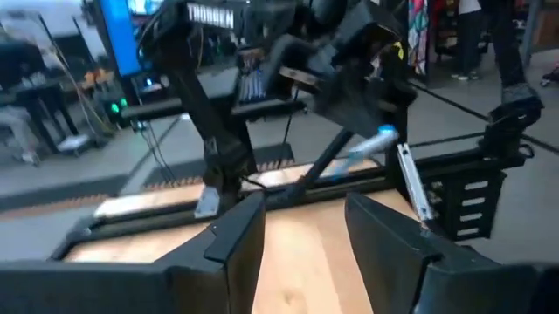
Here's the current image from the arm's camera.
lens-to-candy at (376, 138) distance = 26 centimeters.
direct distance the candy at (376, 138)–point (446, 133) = 271 centimeters.
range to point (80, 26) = 447 centimeters.
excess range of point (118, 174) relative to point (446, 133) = 58 centimeters.
